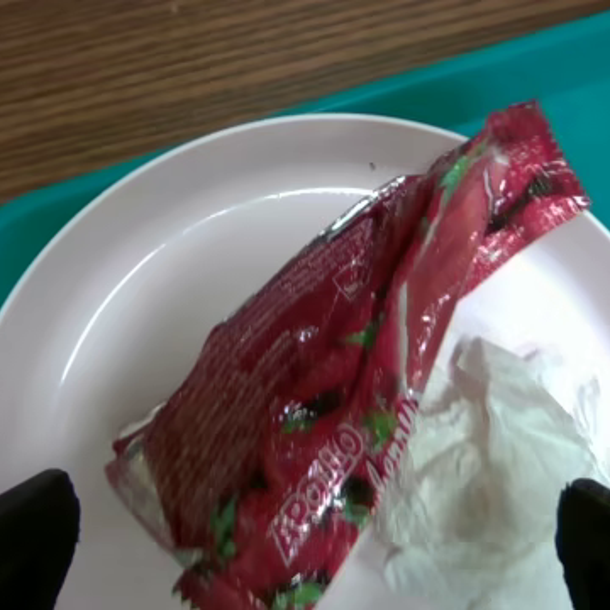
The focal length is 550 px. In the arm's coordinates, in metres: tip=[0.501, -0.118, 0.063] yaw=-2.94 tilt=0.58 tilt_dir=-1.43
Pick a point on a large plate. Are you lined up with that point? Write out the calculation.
Large plate: at (155, 263)
Going straight down, the gripper lands at: (311, 479)
Offset right in the image ≈ -0.043 m
Offset up in the image ≈ 0.052 m
Image right, in the arm's axes = (cos(yaw), sin(yaw)) = (cos(-2.94), sin(-2.94)) = (-0.980, -0.200)
Image up, in the arm's axes = (-sin(yaw), cos(yaw)) = (0.200, -0.980)
Move = offset right × image right + offset up × image up = -0.043 × (-0.980, -0.200) + 0.052 × (0.200, -0.980) = (0.053, -0.042) m
Goal = tip + move = (0.501, -0.118) + (0.053, -0.042) = (0.554, -0.160) m
Distance to move = √(0.053² + (-0.042)²) = 0.068 m
Lined up (within 0.02 m)? 0.068 ≥ 0.02, so no
